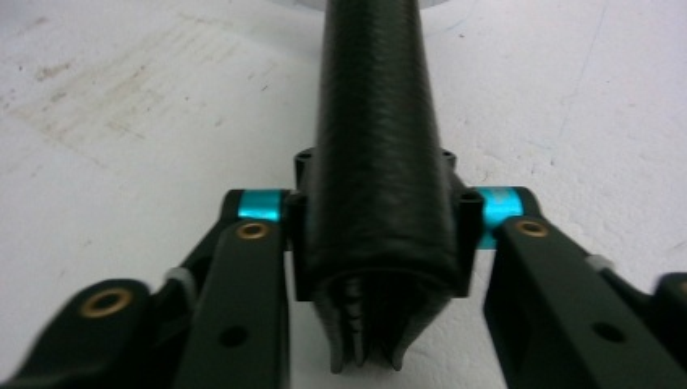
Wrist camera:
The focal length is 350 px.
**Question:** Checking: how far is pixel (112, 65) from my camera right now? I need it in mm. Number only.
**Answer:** 223

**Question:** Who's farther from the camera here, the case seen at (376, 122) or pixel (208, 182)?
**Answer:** pixel (208, 182)

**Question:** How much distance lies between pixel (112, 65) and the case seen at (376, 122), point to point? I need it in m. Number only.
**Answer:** 0.220

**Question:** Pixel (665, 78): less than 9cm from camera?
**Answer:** Nope

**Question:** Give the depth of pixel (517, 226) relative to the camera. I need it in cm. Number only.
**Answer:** 7.5

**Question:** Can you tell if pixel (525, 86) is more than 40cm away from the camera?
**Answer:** Nope

